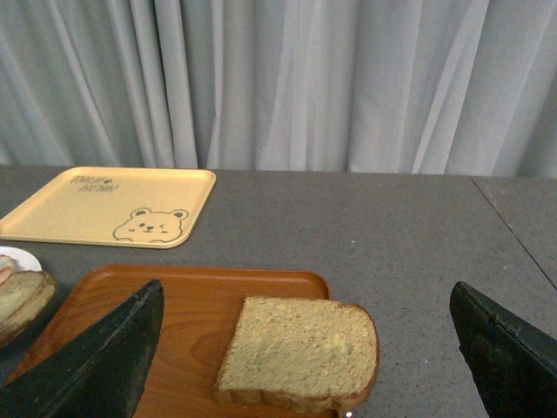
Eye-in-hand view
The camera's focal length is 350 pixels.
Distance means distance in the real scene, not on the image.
the spot at pixel (308, 351) to the spot at pixel (278, 336) dist - 3.4 cm
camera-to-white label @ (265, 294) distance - not in the image
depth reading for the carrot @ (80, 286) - not found
the spot at pixel (370, 302) / the spot at pixel (260, 116) distance - 38.1 cm
